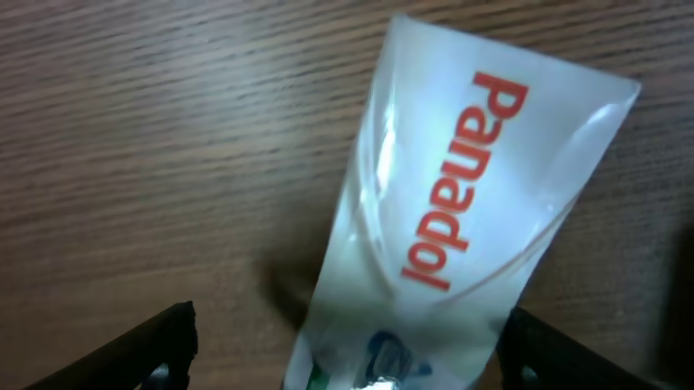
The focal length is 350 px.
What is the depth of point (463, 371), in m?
0.091
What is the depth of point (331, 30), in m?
0.100
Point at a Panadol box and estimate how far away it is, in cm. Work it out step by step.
Location: (454, 218)
Endpoints: (339, 199), (538, 258)
Size in the image = √((538 - 339)² + (258 - 199)²) = 208 px
Real size ≈ 4.8 cm
Distance = focal length · real size / size in the image = 350 · 4.8 / 208 = 8.1 cm
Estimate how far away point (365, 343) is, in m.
0.092
